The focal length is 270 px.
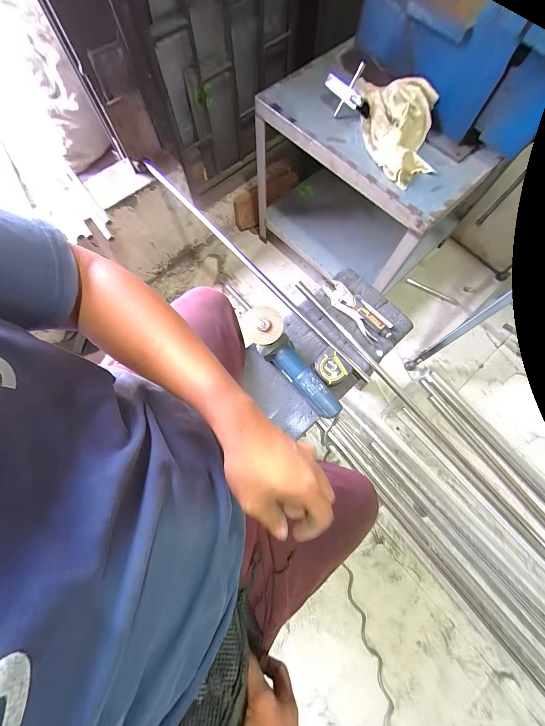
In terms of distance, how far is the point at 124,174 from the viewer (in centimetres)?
89.3

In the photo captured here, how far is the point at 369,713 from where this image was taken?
773mm

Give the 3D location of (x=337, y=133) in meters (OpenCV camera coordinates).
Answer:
(0.174, -0.615, 0.726)

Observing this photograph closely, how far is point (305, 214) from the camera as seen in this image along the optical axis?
1.098 m

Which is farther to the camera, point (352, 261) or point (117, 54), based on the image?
point (352, 261)

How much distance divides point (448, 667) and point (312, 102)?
5.496 feet

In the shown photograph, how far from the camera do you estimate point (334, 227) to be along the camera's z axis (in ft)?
3.518

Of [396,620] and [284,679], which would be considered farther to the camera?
[396,620]

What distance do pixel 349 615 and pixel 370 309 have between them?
929mm

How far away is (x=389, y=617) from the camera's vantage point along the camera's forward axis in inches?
33.37

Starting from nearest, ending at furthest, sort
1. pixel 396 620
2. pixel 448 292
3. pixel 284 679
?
pixel 284 679 < pixel 396 620 < pixel 448 292

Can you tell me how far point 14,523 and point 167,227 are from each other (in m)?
1.054

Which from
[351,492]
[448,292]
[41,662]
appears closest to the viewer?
[41,662]

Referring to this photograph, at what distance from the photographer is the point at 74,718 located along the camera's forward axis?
0.132 m

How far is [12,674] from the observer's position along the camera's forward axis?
0.396 ft

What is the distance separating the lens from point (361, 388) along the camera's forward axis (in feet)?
3.501

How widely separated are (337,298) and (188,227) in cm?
75.9

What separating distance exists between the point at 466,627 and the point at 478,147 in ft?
4.405

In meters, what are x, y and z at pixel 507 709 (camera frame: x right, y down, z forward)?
(0.674, 0.997, 0.781)

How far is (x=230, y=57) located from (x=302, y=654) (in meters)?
1.737

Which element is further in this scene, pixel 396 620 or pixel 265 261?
pixel 265 261

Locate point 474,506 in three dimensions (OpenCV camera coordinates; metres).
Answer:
(0.687, 0.491, 0.925)

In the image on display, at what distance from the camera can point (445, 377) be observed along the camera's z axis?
41.55 inches
